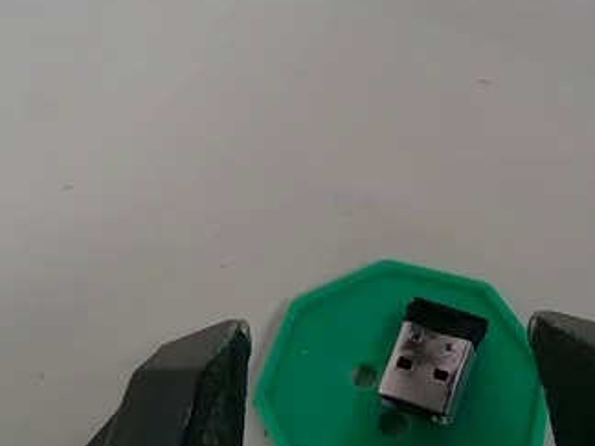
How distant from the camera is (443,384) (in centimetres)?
11.5

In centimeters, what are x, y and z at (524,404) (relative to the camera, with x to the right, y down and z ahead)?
(3.7, 3.0, 11.5)

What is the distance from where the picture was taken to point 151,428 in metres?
0.068

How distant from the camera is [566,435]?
8.7 cm

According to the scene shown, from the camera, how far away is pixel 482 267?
0.142 meters

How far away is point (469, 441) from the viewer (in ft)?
0.366

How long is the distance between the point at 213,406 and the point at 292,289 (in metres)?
0.070

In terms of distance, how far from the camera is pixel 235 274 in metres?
0.148

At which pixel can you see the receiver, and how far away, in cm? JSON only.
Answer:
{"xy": [434, 360], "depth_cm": 11.8}

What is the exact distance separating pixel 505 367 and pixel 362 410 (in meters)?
0.025

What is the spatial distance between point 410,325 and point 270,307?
31mm

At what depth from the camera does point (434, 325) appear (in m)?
0.123

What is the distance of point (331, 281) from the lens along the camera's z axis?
0.144 metres

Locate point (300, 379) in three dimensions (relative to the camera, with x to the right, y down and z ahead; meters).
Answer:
(0.001, 0.027, 0.123)
